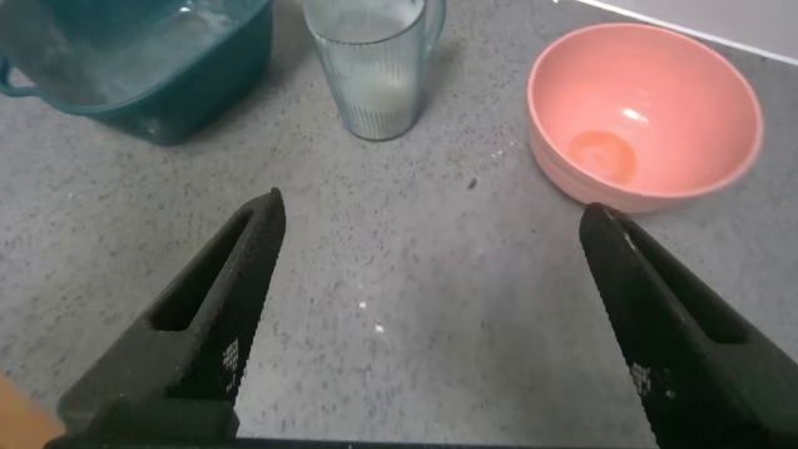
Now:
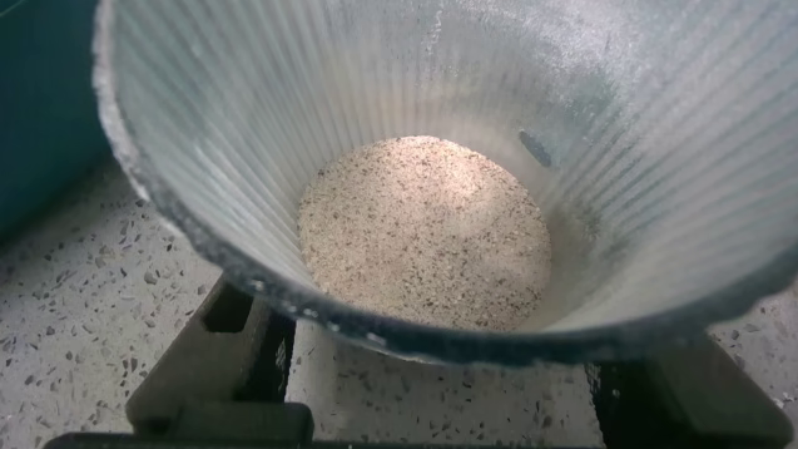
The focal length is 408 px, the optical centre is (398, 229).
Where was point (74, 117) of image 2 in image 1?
[254, 58]
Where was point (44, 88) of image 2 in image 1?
[252, 45]
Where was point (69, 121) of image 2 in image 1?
[252, 59]
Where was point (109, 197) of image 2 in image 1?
[254, 98]
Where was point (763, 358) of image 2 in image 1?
[509, 130]
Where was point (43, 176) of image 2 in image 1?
[239, 82]
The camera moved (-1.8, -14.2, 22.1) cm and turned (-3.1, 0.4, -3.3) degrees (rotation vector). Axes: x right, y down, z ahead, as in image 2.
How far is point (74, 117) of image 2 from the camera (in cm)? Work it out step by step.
Match in image 1: (254, 58)
Lens distortion: small
With the camera's turn undone = (254, 58) rotated by (3.1, -0.4, 3.3) degrees = (258, 23)
Parallax in x = 258 − 74 = 184 px
Pixels from centre = 258 − 398 = -140 px
Depth = (focal length × move right − pixels from centre × move ahead) ÷ parallax = (408 × (-1.8) − (-140) × 22.1) ÷ 184 = (-734.4 − (-3094)) ÷ 184 = 2359.6 ÷ 184 = 12.8 cm
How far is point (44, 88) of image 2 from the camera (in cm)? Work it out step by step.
Match in image 1: (252, 45)
Lens distortion: small
With the camera's turn undone = (252, 45) rotated by (3.1, -0.4, 3.3) degrees = (257, 9)
Parallax in x = 257 − 44 = 213 px
Pixels from centre = 257 − 398 = -141 px
Depth = (focal length × move right − pixels from centre × move ahead) ÷ parallax = (408 × (-1.8) − (-141) × 22.1) ÷ 213 = (-734.4 − (-3116.1)) ÷ 213 = 2381.7 ÷ 213 = 11.2 cm
